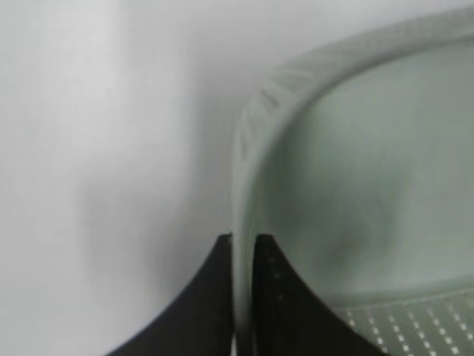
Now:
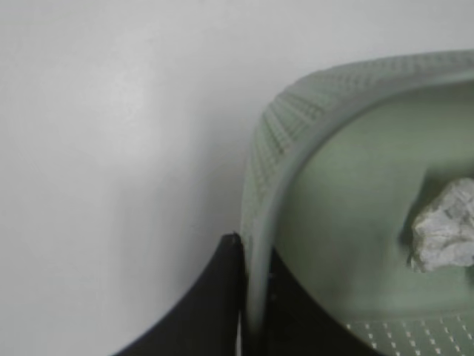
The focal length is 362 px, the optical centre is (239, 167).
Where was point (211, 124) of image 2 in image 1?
[200, 68]
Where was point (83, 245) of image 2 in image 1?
[20, 231]
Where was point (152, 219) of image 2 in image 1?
[115, 201]
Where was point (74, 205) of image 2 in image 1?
[2, 178]
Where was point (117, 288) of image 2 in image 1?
[70, 286]
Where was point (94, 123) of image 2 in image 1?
[21, 58]
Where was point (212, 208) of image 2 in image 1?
[200, 189]
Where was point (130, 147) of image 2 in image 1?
[78, 98]
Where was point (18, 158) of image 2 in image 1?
out of view
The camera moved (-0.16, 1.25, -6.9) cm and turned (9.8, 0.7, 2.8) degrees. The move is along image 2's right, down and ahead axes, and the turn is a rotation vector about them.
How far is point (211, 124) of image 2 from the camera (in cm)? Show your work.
Match in image 1: (200, 68)
Lens distortion: small
With the camera's turn undone = (200, 68) rotated by (-9.8, -0.7, -2.8) degrees = (194, 134)
Parallax in x = 194 - 211 = -17 px
Pixels from centre = 194 - 239 = -45 px
Depth = (focal length * move right - pixels from centre * move ahead) / parallax = (362 * (-0.16) - (-45) * (-6.9)) / (-17) = (-57.92 - 310.5) / (-17) = -368.42 / (-17) = 21.7 cm
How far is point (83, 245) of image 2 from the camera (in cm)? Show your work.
Match in image 1: (20, 231)
Lens distortion: small
With the camera's turn undone = (20, 231) rotated by (-9.8, -0.7, -2.8) degrees = (8, 310)
Parallax in x = 8 - 83 = -75 px
Pixels from centre = 8 - 239 = -231 px
Depth = (focal length * move right - pixels from centre * move ahead) / parallax = (362 * (-0.16) - (-231) * (-6.9)) / (-75) = (-57.92 - 1593.9) / (-75) = -1651.82 / (-75) = 22.0 cm
